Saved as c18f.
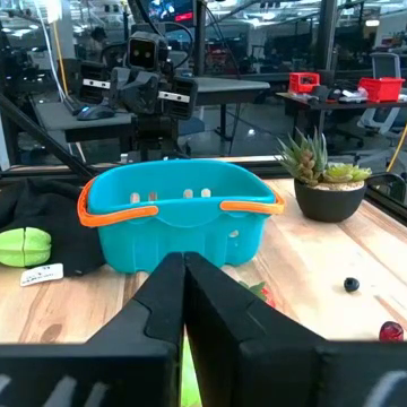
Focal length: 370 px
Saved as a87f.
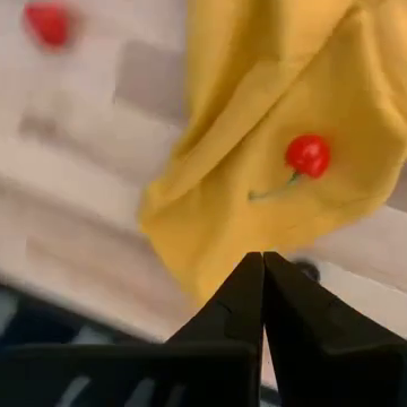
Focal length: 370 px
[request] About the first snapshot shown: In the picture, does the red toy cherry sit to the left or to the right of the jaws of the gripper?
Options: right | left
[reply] right
